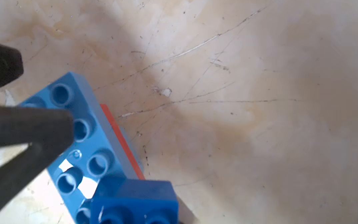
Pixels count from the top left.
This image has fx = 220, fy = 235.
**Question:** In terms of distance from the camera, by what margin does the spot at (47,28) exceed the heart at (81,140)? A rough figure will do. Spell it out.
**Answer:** six centimetres

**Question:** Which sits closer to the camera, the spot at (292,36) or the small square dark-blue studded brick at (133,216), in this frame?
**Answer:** the small square dark-blue studded brick at (133,216)

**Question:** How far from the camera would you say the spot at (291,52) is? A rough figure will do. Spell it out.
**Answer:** nineteen centimetres

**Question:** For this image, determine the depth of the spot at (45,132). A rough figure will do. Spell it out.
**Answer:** seven centimetres

